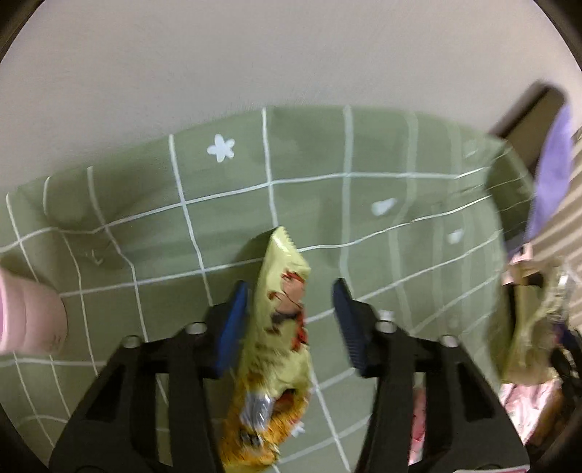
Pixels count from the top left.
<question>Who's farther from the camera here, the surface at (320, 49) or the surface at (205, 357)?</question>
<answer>surface at (320, 49)</answer>
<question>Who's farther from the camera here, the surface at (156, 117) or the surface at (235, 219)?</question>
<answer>surface at (235, 219)</answer>
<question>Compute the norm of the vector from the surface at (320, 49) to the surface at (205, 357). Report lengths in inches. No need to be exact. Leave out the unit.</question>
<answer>6</answer>
